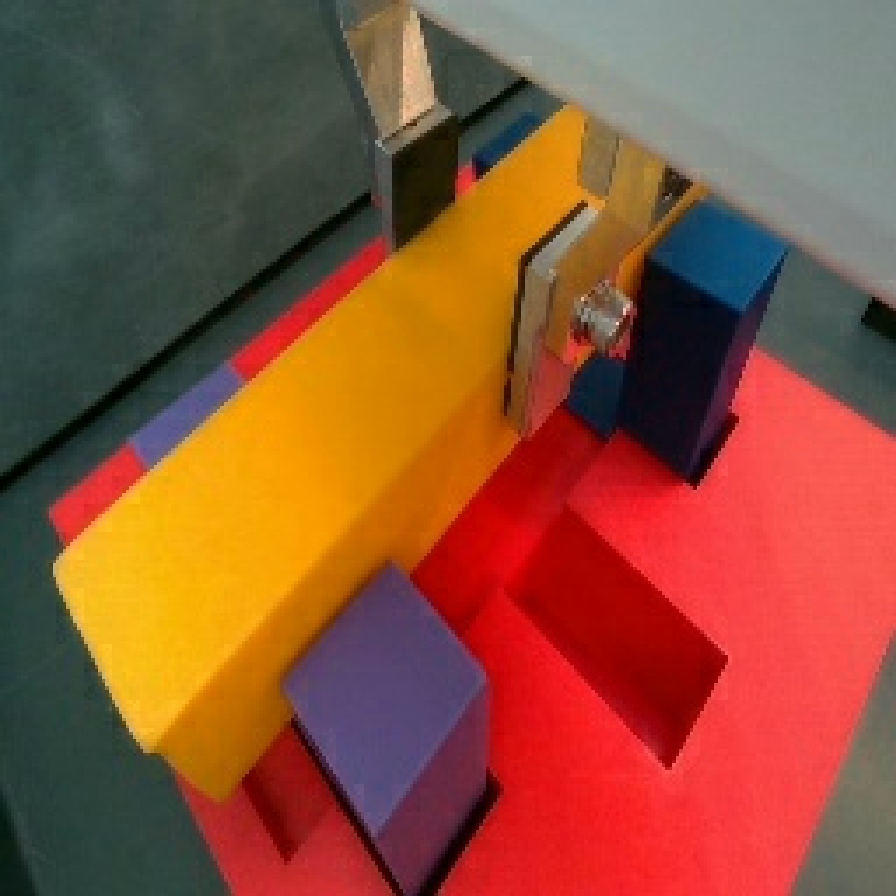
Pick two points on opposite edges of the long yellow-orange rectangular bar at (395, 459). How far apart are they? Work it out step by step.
True span ≈ 5.3 cm
Edges: (275, 360), (461, 514)
Span in the image = √((461 - 275)² + (514 - 360)²) = 241 px
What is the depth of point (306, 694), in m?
0.107
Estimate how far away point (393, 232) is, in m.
0.135
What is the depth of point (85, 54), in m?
0.289
